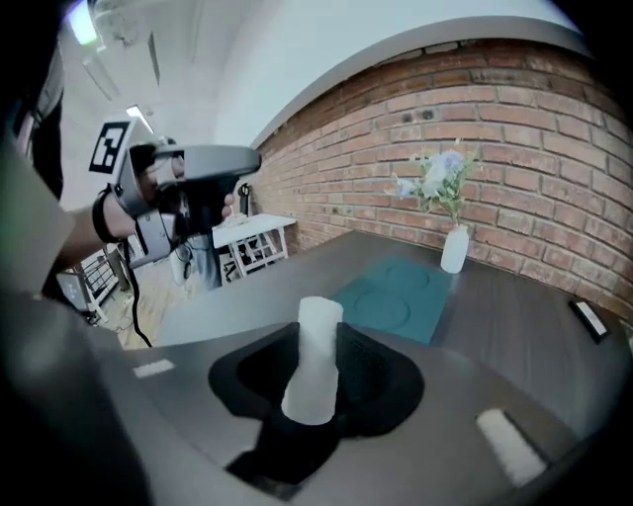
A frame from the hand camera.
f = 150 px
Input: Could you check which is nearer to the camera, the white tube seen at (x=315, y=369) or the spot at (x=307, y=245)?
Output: The white tube seen at (x=315, y=369)
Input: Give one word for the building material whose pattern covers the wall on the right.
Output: Brick
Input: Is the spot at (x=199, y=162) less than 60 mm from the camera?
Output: No
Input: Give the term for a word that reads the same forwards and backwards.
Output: A palindrome
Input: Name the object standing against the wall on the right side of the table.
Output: It is a white vase holding flowers.
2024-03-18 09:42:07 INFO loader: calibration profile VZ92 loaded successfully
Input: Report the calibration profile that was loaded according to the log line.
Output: The calibration profile loaded was VZ92.
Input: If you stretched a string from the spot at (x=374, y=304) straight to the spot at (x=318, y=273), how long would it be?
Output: About 225 mm
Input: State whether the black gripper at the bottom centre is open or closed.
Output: It's hard to tell for certain from this view whether the gripper is open or closed.
